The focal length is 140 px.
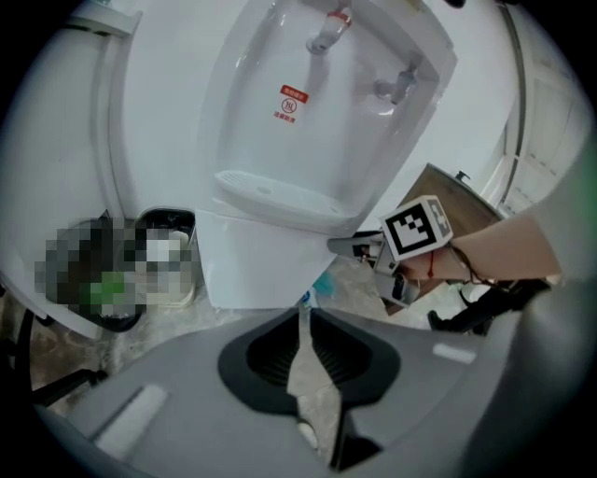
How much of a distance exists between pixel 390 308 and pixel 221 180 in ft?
3.25

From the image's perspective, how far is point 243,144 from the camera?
0.15m

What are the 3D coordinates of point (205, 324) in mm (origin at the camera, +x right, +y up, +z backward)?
(-293, -263, -351)

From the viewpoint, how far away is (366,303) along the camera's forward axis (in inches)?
28.33

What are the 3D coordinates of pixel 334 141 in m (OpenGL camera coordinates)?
(0.048, 0.138, -0.172)

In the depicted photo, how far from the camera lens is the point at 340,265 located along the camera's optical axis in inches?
33.39

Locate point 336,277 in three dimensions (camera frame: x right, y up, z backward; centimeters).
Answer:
(20.2, -21.3, -75.9)

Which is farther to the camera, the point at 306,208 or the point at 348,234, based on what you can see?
the point at 348,234

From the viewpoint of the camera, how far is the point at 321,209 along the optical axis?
19.8 centimetres

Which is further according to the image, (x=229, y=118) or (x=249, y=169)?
(x=249, y=169)

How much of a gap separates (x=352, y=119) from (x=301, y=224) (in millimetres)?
170

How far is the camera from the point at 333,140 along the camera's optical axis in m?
0.17

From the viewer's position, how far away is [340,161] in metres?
0.19

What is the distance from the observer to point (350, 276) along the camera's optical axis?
813 mm

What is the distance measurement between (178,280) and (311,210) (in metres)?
0.40

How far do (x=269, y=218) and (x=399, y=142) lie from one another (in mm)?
236

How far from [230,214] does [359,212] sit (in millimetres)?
221

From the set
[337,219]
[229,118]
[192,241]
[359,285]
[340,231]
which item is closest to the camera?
[229,118]

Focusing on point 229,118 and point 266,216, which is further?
point 266,216

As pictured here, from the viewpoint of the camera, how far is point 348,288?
74.0 cm

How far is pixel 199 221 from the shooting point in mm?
181

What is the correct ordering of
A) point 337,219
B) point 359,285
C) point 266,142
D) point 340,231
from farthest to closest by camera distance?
1. point 359,285
2. point 340,231
3. point 337,219
4. point 266,142

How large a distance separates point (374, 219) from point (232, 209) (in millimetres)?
756
